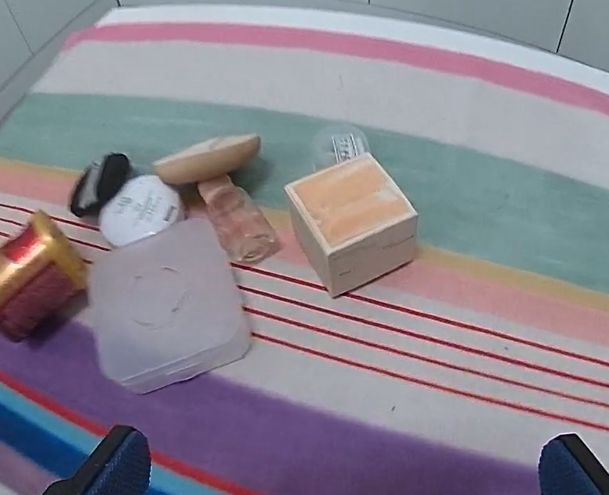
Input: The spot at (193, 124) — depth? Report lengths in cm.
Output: I'd say 34.8 centimeters.
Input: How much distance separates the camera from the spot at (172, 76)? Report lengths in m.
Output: 0.387 meters from the camera.
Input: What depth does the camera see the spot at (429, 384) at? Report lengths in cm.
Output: I'd say 22.8 centimeters.
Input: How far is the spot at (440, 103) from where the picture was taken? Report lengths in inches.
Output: About 13.2 inches from the camera.
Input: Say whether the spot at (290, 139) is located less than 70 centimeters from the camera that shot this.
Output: Yes.
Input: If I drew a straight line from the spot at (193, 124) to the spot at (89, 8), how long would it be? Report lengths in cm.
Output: Close to 134.2 centimeters.
